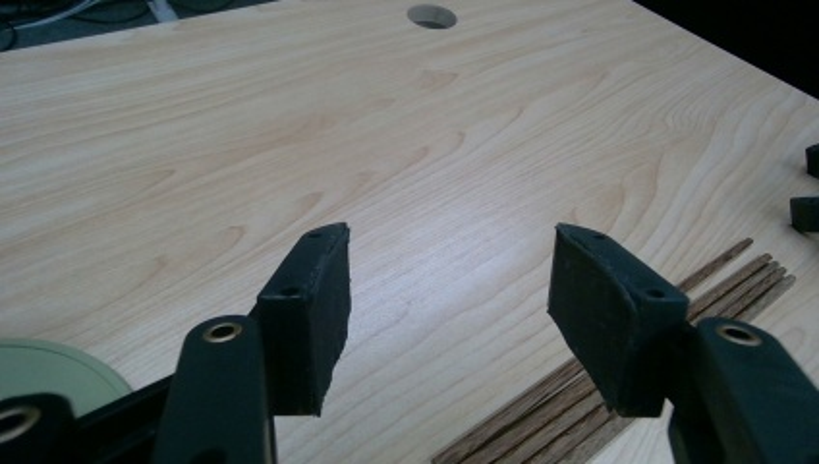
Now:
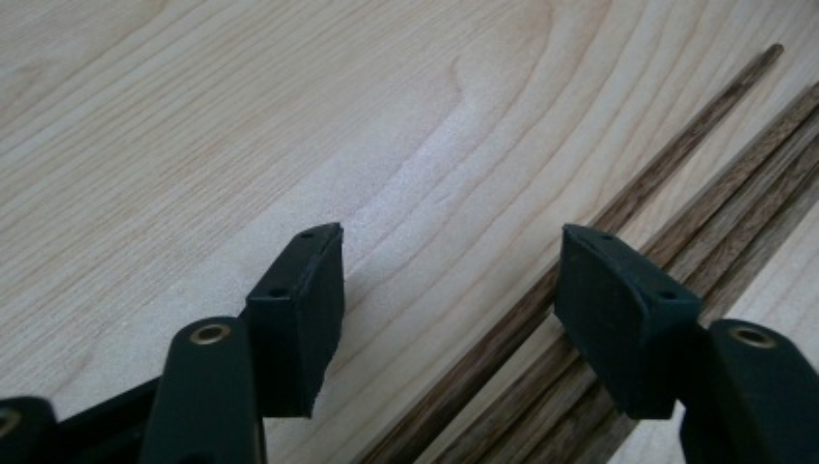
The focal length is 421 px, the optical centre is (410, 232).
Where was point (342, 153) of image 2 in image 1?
[520, 243]
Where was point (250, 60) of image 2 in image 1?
[471, 190]
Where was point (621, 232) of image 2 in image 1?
hidden
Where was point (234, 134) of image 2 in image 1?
[467, 224]
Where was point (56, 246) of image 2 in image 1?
[386, 259]
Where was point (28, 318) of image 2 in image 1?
[377, 288]
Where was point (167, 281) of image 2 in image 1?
[440, 285]
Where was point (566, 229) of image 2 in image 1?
on the gripper
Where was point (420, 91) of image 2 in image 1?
[557, 221]
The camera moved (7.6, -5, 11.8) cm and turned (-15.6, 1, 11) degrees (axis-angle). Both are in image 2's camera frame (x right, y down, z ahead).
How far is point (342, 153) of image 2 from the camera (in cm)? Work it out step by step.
Match in image 1: (520, 243)
Lens distortion: small
Corrected for the turn = (520, 243) rotated by (15.6, -1, -11) degrees = (505, 106)
Disparity in x = 505 - 342 = 163 px
Pixels from centre = 505 - 410 = 95 px
Depth = (focal length * move right - pixels from centre * move ahead) / disparity = (421 * 7.6 - 95 * 11.8) / 163 = (3199.6 - 1121) / 163 = 2078.6 / 163 = 12.8 cm
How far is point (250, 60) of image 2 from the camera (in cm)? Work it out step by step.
Match in image 1: (471, 190)
Lens distortion: small
Corrected for the turn = (471, 190) rotated by (15.6, -1, -11) degrees = (446, 58)
Disparity in x = 446 - 250 = 196 px
Pixels from centre = 446 - 410 = 36 px
Depth = (focal length * move right - pixels from centre * move ahead) / disparity = (421 * 7.6 - 36 * 11.8) / 196 = (3199.6 - 424.8) / 196 = 2774.8 / 196 = 14.2 cm
